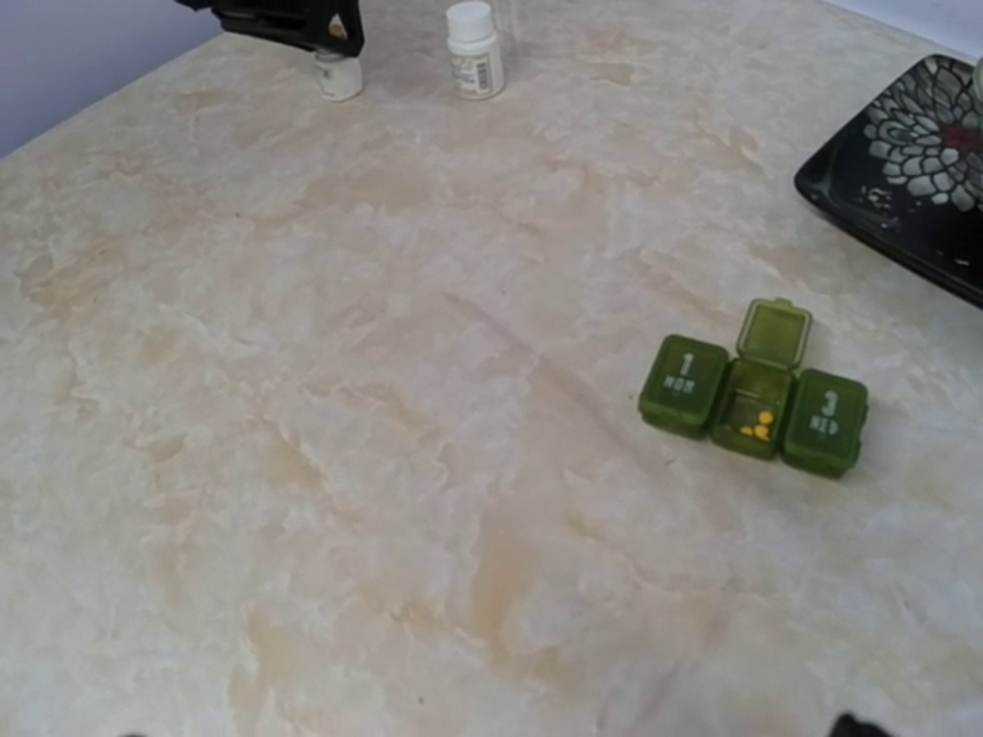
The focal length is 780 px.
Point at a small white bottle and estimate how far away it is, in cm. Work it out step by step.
Position in the image: (472, 37)
Edge pixels: (452, 54), (499, 46)
Apparent size = √((499 − 452)² + (54 − 46)²) = 48 px
True size ≈ 3.1 cm
Depth = focal length × true size / apparent size = 780 × 3.1 / 48 = 50.4 cm
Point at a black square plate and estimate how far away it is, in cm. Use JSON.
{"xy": [896, 177], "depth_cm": 39.6}
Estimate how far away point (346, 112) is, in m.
0.521
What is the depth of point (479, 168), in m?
0.460
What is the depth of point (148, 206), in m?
0.487
